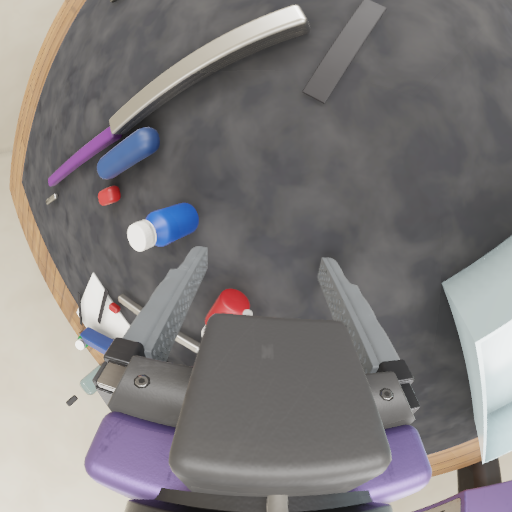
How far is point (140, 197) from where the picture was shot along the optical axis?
8.61 inches

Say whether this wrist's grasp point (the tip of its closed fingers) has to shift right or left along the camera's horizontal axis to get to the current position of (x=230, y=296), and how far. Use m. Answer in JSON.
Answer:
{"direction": "left", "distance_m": 0.027}

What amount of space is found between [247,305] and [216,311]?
0.03 m

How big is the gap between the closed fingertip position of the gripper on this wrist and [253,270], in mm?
32

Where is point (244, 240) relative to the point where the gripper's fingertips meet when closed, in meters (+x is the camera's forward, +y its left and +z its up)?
(0.023, 0.015, 0.017)

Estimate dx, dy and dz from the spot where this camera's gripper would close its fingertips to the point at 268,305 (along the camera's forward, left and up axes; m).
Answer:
(0.037, -0.005, -0.039)

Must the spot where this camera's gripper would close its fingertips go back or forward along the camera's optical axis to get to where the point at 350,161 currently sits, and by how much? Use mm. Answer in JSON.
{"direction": "back", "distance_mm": 29}

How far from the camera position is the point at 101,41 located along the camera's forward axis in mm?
164

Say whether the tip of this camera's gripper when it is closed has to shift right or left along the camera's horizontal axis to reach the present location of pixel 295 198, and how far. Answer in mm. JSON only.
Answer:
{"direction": "right", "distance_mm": 22}

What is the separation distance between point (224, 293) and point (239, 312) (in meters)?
0.02

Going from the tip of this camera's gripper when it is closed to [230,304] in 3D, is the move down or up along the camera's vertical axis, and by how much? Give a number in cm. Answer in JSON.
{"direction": "down", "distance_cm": 3.5}

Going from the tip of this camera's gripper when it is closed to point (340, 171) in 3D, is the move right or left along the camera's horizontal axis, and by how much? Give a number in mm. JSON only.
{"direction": "right", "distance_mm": 51}

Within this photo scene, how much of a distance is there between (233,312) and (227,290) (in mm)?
22

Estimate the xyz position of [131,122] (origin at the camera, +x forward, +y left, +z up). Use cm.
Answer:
(17.6, 11.7, 12.5)

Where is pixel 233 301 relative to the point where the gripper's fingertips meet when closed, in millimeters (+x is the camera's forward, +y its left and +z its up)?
(27, 25, -33)

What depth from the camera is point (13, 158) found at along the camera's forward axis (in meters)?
0.40

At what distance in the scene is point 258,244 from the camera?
0.19m

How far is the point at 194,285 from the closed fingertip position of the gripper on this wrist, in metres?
0.06

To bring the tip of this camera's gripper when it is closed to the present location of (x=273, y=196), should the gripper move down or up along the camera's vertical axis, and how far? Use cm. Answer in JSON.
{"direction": "up", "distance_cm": 4.8}

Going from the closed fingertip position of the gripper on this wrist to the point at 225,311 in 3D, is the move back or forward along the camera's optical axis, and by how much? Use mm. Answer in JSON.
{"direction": "forward", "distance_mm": 21}
